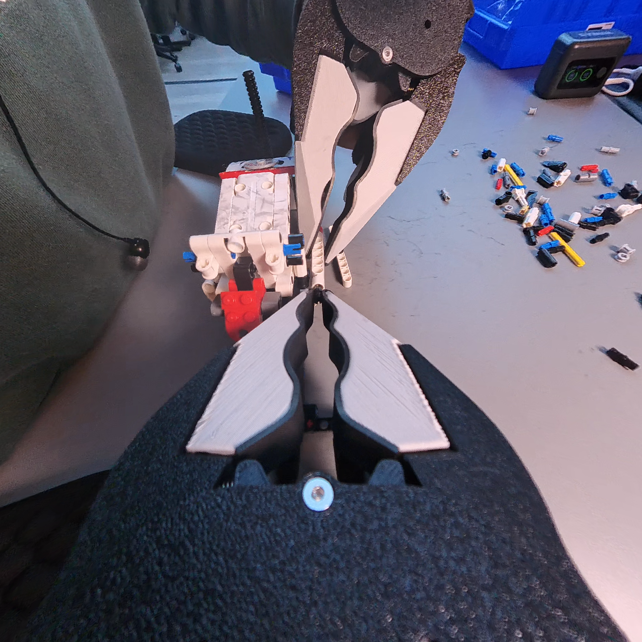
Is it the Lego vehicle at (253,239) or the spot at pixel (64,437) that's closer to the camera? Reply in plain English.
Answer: Of the Lego vehicle at (253,239) and the spot at pixel (64,437), the shallower in depth is the Lego vehicle at (253,239).
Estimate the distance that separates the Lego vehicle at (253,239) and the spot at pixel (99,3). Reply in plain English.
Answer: In the real scene, the Lego vehicle at (253,239) and the spot at pixel (99,3) are separated by 22.6 centimetres, point to point.
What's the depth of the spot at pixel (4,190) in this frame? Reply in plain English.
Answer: In camera coordinates, the spot at pixel (4,190) has a depth of 13.2 centimetres.
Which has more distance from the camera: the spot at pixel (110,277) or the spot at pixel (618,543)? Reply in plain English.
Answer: Comparing the spot at pixel (618,543) with the spot at pixel (110,277), the object at greater depth is the spot at pixel (110,277).
